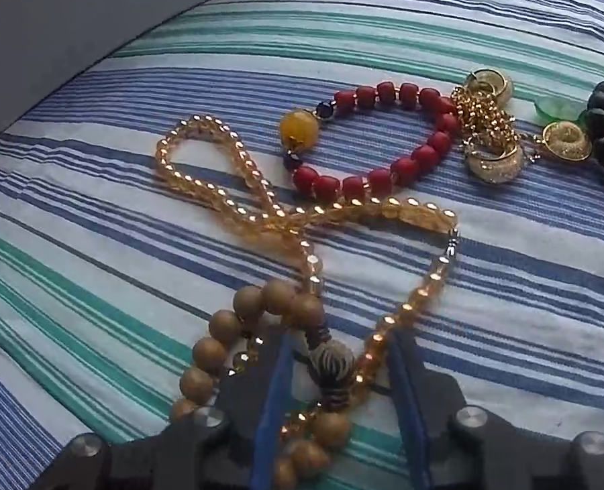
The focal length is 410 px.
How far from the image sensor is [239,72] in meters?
0.216

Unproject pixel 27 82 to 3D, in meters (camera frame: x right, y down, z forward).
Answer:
(-0.215, -0.121, 0.248)

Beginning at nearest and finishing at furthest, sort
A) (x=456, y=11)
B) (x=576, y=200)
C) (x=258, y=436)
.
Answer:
(x=258, y=436)
(x=576, y=200)
(x=456, y=11)

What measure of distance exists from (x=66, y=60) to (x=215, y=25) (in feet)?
0.400

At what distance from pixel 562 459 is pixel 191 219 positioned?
156 mm

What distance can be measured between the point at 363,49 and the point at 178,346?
0.172 metres

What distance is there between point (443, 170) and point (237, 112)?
10.5cm

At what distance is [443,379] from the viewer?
0.091 meters

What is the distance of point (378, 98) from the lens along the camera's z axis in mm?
180

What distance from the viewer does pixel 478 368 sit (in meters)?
0.117

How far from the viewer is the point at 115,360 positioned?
5.80 inches

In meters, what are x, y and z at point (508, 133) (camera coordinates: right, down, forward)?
(0.085, -0.046, 0.151)

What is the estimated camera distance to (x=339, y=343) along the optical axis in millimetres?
120

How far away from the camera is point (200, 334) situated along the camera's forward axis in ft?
0.476

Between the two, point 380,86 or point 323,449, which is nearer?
point 323,449

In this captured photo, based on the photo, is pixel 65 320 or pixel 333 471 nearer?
pixel 333 471

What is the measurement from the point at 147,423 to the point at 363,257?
0.099m

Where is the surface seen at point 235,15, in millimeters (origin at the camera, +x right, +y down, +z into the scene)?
(-49, -157, 251)

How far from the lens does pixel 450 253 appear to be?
0.135 meters

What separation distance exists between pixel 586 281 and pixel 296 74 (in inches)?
6.60

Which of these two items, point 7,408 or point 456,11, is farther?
point 456,11

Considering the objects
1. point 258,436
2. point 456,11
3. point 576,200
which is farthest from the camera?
point 456,11

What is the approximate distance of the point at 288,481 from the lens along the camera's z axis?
108 millimetres
